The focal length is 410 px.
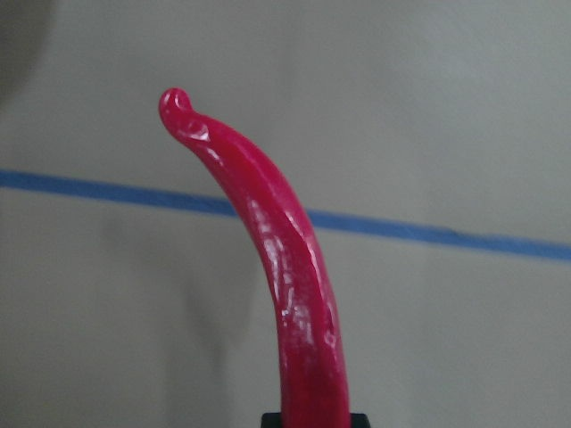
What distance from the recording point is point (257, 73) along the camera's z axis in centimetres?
23.5

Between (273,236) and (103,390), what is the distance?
0.163 m

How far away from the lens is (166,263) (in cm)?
23.3

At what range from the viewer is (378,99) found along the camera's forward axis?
23.9cm

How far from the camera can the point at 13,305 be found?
0.228m

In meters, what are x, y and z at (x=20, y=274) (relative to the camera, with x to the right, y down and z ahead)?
(-0.146, 0.032, 0.228)

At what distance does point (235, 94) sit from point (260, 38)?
0.114ft

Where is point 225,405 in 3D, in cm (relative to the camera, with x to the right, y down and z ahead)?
(-3.4, 10.7, 23.4)

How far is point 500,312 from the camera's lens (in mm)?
243

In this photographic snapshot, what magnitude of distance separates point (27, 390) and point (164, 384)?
0.075 meters

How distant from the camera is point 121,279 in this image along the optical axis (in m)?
0.231

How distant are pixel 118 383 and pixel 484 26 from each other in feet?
0.965

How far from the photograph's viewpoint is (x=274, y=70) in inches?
9.29

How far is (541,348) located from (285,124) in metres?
0.199

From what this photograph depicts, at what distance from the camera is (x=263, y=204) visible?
140 mm

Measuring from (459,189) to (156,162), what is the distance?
0.175m

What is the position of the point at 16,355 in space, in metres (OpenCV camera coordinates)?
(-0.149, 0.077, 0.228)

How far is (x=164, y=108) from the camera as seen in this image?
17.1cm
